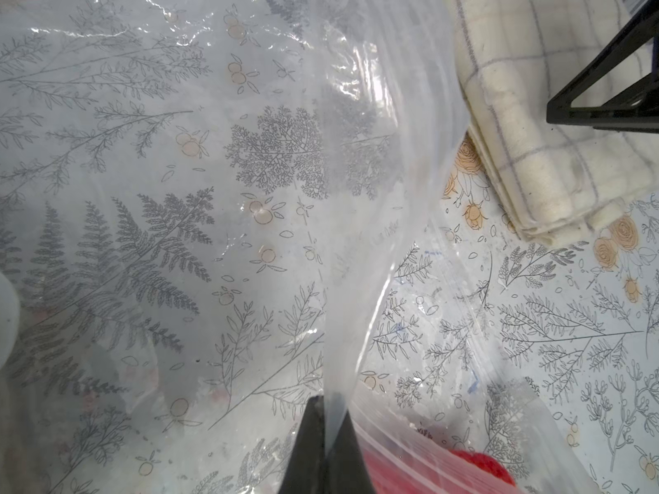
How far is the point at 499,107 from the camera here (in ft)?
0.68

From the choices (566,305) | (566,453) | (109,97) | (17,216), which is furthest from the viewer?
(566,305)

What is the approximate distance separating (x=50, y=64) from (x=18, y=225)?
0.09 metres

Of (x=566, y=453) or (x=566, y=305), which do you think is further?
(x=566, y=305)

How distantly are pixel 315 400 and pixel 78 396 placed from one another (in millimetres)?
126

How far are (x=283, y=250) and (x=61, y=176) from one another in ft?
0.42

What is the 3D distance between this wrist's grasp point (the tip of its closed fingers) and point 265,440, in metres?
0.08

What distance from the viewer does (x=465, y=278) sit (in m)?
0.21

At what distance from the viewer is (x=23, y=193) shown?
14.2 cm

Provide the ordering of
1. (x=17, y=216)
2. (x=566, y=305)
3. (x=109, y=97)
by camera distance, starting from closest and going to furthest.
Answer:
(x=17, y=216), (x=109, y=97), (x=566, y=305)

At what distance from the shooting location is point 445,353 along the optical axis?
19.2 centimetres

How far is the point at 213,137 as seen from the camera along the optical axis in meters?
0.18

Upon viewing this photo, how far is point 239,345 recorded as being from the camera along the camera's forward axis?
0.512 ft

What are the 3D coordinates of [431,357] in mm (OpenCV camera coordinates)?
(67, 70, 189)

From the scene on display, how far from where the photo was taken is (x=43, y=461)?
122 millimetres

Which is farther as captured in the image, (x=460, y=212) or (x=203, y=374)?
(x=460, y=212)

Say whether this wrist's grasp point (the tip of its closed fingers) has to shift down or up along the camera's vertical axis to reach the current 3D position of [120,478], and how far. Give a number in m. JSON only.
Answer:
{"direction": "down", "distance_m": 0.052}

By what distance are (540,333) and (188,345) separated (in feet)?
0.82

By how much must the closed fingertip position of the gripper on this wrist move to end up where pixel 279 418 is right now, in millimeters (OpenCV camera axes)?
(-25, 39, 59)

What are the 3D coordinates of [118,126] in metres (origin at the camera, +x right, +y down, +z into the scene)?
(-0.126, -0.067, 0.163)

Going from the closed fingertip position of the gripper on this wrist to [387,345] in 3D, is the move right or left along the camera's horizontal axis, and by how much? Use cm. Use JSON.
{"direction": "right", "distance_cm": 4.0}

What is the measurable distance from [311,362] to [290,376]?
14 mm

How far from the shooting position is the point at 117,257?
148 millimetres

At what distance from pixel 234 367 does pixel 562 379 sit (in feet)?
0.79

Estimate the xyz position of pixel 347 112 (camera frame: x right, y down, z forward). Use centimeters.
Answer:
(1.4, -9.6, 21.3)

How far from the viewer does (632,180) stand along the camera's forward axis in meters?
0.22

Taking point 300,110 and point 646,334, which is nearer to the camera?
point 300,110
